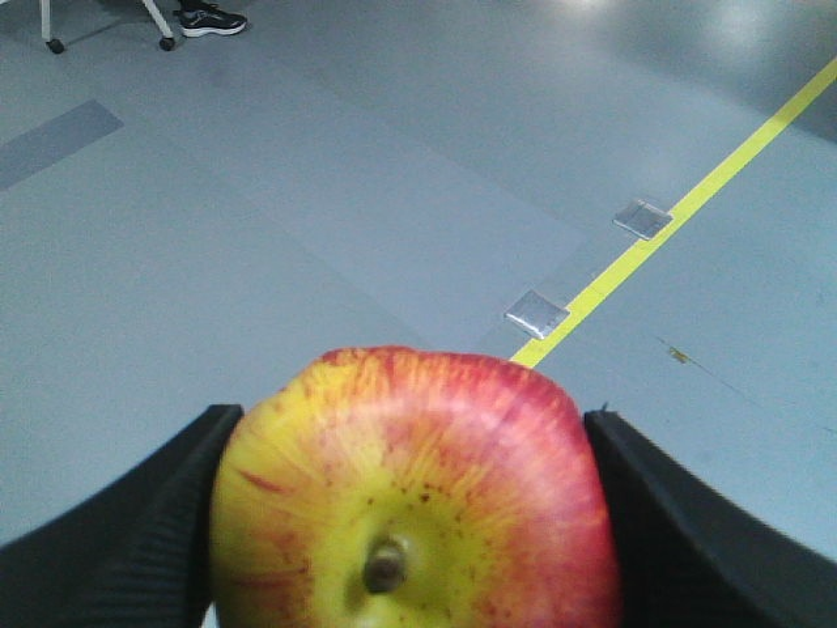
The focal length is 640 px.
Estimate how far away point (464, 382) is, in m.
0.106
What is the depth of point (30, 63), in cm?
254.4
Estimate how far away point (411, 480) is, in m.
0.099
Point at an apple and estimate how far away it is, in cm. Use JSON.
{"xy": [408, 487], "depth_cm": 9.9}
